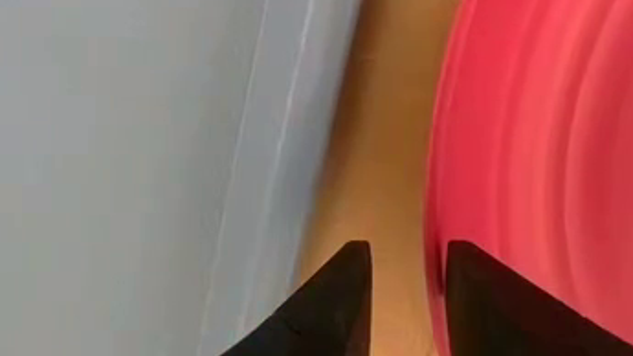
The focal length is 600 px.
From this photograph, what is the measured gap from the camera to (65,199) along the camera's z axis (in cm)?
15.3

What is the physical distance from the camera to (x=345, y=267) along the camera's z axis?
0.093m

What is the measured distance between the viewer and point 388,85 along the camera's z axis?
137 mm

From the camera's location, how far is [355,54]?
0.449 ft

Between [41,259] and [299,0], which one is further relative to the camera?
[41,259]

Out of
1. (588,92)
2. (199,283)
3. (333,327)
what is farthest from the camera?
(199,283)

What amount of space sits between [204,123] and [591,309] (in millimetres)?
100

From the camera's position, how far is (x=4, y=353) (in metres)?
0.166

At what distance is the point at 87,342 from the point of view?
0.162 m

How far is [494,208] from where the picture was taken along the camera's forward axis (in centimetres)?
13.3

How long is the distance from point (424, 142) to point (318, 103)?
2.7 centimetres

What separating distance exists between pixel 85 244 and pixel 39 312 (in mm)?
24

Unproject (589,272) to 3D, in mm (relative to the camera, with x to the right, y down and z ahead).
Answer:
(63, 22, 133)

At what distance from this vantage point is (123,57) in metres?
0.143

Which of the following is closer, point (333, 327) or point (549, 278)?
point (333, 327)

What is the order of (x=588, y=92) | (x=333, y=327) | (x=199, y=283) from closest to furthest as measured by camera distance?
(x=333, y=327) → (x=588, y=92) → (x=199, y=283)

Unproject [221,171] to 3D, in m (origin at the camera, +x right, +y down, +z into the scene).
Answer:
(-0.023, -0.002, 0.146)

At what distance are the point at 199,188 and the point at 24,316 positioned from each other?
0.201ft

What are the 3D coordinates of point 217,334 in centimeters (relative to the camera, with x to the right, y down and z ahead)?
(-2.5, 4.0, 15.6)

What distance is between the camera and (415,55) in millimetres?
135

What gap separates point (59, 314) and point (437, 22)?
0.401 ft

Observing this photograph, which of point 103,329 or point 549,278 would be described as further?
point 103,329

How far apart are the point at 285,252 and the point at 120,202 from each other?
0.043 meters
